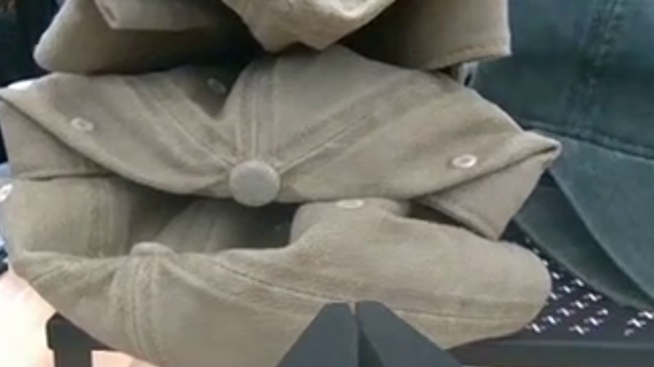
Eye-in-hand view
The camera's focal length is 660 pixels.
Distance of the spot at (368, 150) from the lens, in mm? Around 208 millimetres.
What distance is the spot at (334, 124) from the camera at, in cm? Around 20.9 centimetres.
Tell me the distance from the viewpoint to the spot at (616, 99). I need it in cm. Around 29.3 centimetres.
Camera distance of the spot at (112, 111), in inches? Around 8.4 inches.
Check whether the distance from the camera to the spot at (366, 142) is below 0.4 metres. Yes.
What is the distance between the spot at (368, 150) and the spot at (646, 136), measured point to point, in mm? Around 152 millimetres.
